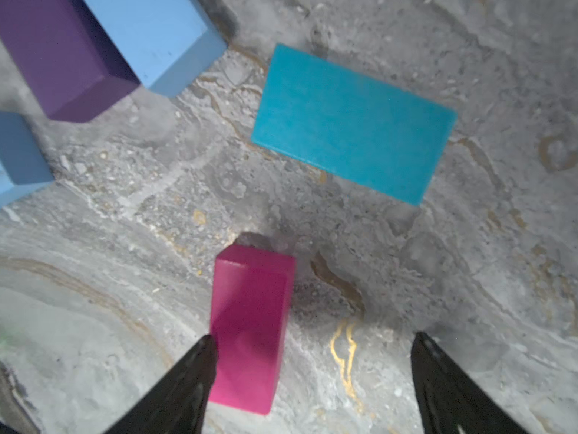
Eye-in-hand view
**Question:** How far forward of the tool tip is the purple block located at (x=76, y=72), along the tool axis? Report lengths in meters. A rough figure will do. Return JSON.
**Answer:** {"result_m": 0.03}

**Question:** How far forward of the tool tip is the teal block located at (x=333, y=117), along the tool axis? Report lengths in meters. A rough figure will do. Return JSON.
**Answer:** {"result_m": 0.02}

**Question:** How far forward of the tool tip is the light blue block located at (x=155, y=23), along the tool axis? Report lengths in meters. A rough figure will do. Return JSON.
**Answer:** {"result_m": 0.03}

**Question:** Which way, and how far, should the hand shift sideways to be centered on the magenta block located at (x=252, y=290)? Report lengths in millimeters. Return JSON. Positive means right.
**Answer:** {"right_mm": -23}

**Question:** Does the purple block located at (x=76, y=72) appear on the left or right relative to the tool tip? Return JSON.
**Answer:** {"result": "left"}

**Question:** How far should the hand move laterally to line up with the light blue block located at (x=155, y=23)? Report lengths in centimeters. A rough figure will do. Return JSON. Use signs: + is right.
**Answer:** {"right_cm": -5}

